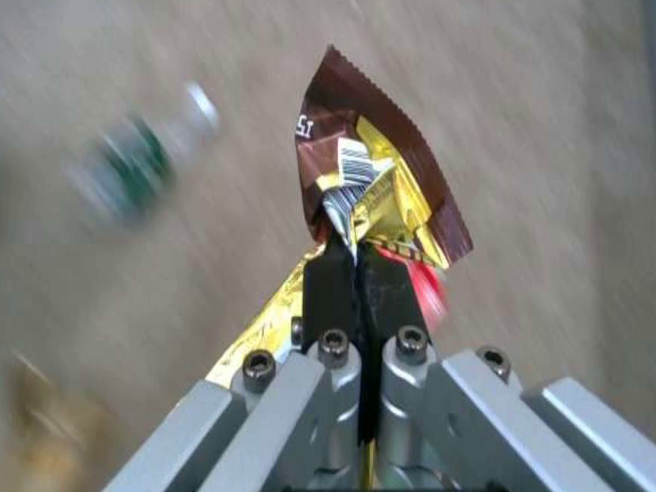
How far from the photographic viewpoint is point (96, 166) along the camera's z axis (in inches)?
17.08

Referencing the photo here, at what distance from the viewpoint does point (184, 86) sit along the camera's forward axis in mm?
512

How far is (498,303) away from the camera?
0.45 meters

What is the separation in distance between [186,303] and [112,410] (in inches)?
3.92

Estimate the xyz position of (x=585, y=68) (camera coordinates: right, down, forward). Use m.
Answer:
(0.470, -0.244, 0.690)

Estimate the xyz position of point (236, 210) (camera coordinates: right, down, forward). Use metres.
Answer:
(-0.110, -0.031, 0.439)

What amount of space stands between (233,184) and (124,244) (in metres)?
0.13

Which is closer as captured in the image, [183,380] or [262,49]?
[183,380]

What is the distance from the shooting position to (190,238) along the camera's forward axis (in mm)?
415

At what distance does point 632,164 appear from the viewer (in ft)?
1.95

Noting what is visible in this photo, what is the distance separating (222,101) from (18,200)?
255 millimetres

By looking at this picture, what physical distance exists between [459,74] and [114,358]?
0.59 m

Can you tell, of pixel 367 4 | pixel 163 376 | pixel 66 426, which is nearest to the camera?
pixel 66 426

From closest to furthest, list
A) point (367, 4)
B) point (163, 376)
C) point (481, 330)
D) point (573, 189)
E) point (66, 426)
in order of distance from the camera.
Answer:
point (66, 426) → point (163, 376) → point (481, 330) → point (573, 189) → point (367, 4)

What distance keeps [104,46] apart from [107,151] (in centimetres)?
15.6

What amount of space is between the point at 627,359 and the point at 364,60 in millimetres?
462

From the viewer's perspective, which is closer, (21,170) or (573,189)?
(21,170)

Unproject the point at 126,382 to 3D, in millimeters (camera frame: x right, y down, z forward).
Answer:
(-191, 97, 340)

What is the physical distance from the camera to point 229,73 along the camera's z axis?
536 mm

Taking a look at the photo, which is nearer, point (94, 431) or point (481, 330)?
point (94, 431)

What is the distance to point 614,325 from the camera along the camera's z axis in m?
0.46

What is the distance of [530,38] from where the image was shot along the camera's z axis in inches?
27.66

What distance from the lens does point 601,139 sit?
60.9 centimetres
